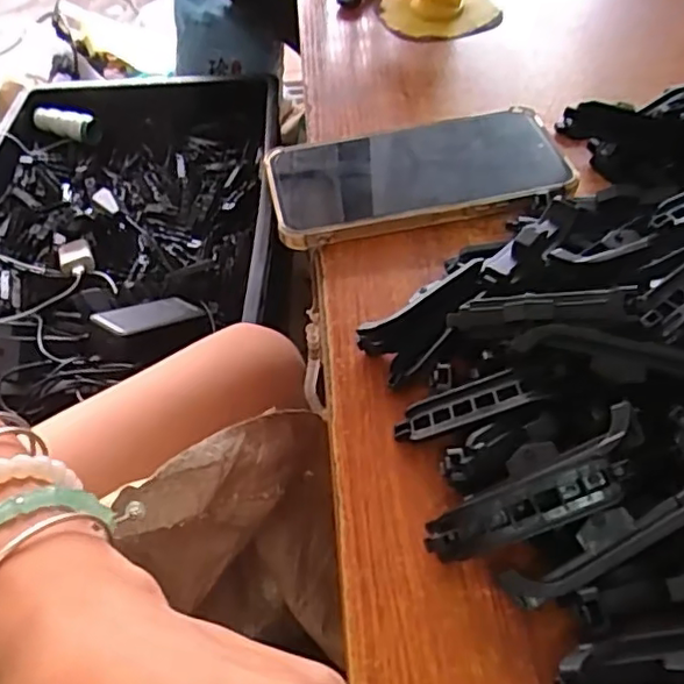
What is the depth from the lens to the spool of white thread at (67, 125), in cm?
105.3
